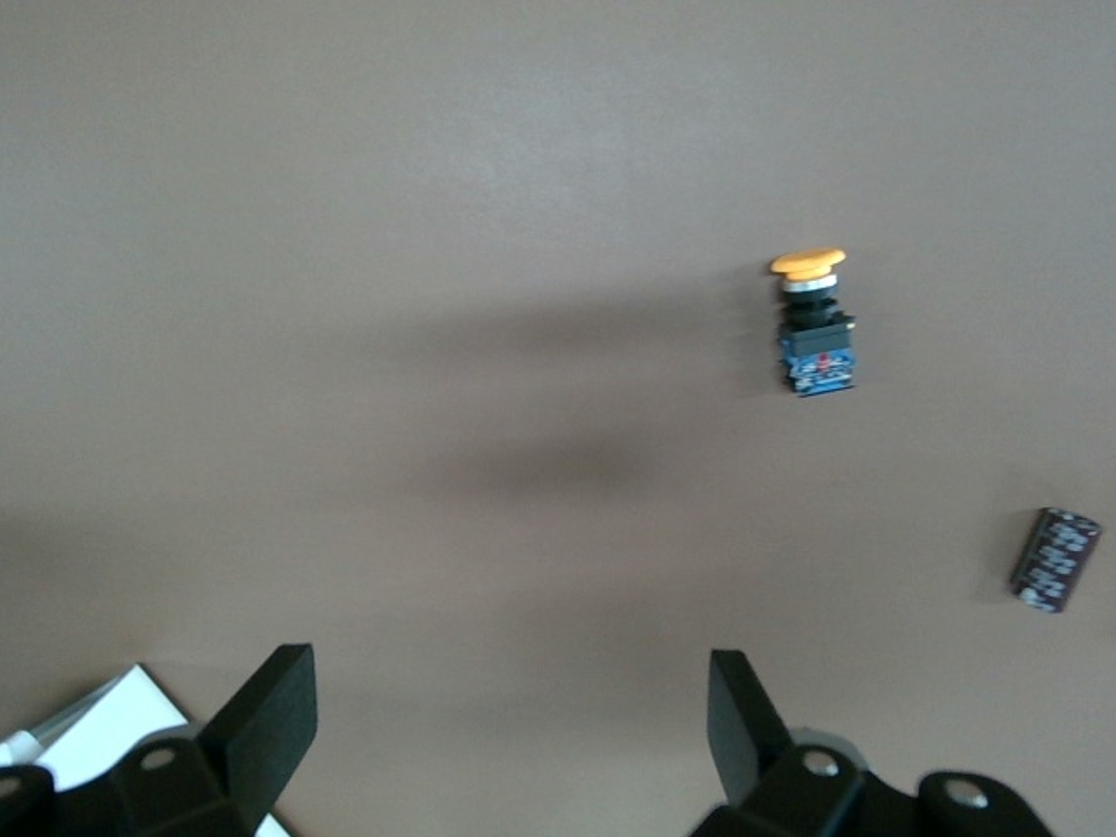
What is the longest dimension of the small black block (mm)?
65 mm

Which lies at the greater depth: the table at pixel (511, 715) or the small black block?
The table

